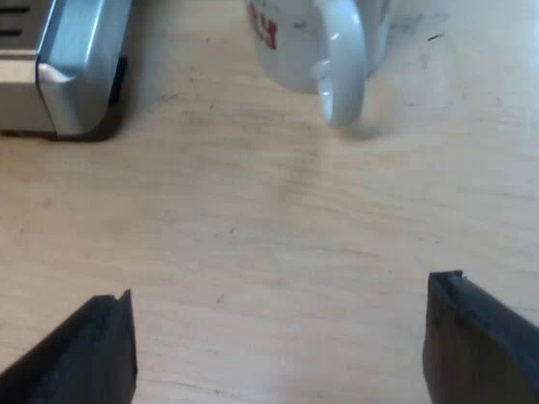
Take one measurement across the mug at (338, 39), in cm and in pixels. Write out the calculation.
Actual size ≈ 7.5 cm
Endpoints: (255, 39), (386, 39)
Size in the image = 386 − 255 = 131 px
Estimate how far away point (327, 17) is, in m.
0.274
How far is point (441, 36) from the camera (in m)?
0.363
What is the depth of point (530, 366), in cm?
7.9
